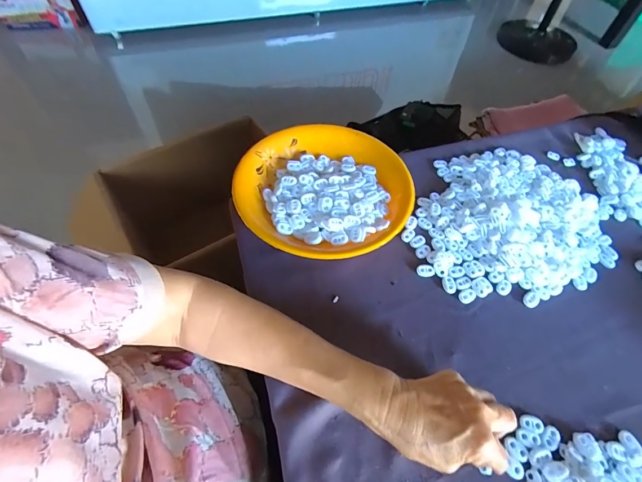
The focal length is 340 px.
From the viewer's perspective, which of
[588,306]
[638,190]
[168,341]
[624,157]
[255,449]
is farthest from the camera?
[624,157]

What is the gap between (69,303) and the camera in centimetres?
23.0

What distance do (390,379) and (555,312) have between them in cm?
25.5

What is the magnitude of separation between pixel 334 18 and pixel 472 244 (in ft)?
7.85

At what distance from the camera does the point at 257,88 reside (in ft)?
8.47

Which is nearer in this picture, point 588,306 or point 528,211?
point 588,306

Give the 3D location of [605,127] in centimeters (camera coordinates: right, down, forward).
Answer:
(55.6, -22.3, 62.4)

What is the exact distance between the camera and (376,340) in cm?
38.1

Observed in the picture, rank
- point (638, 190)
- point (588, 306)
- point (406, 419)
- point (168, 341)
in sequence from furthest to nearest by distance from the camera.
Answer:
point (638, 190)
point (588, 306)
point (168, 341)
point (406, 419)

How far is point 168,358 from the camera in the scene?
1.219ft

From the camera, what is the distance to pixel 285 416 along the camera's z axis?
0.34 meters

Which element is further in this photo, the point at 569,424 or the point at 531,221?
the point at 531,221

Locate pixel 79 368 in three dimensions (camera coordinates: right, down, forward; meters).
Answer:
(-0.162, 0.085, 0.242)

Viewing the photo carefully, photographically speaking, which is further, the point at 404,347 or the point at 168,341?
the point at 404,347

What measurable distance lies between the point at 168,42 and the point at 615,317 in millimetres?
2507

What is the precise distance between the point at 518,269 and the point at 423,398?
0.792 ft

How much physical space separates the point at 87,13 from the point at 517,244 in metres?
2.70

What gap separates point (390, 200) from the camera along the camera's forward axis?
1.560 feet

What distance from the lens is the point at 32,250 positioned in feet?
0.72

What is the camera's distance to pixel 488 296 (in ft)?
1.37

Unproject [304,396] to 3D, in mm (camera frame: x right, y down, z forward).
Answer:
(-15, 154, 350)

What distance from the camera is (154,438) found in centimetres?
27.8

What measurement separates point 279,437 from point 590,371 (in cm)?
34.7
